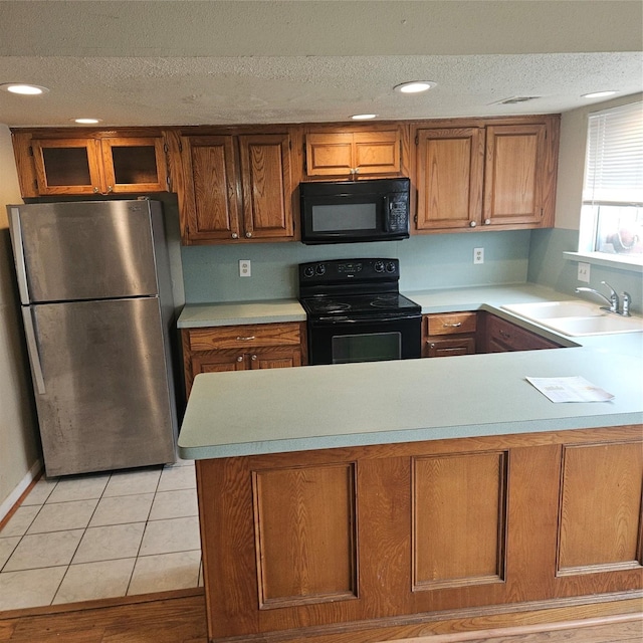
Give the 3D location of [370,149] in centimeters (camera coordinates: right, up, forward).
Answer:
(31, 111, 345)

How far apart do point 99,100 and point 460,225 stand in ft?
7.59

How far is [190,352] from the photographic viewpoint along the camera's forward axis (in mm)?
3340

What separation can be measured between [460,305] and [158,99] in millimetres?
2149

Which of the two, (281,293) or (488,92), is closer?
(488,92)

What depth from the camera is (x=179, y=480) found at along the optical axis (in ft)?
10.2

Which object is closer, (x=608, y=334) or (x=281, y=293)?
(x=608, y=334)

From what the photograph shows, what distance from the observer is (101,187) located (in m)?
3.28

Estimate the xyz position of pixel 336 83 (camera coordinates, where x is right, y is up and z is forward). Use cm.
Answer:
(6, 97, 220)

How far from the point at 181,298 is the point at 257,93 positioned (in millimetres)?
1803

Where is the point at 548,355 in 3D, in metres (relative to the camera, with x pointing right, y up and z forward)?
(0.94, -0.14, 2.24)

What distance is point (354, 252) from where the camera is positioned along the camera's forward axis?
3906 millimetres

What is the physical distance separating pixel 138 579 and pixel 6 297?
1.69 m

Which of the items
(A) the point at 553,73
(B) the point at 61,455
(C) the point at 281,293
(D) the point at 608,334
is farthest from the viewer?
(C) the point at 281,293

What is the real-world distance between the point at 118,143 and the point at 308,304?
155 centimetres

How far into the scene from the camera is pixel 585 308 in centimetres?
323

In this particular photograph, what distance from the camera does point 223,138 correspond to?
332 centimetres

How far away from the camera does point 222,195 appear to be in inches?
133

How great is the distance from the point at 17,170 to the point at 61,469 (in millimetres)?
1781

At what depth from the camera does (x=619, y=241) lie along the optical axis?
3.20m

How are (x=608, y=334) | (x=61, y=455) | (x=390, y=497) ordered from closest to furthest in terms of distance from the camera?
(x=390, y=497) < (x=608, y=334) < (x=61, y=455)

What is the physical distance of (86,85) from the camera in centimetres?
207

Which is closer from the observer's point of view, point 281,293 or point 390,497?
point 390,497
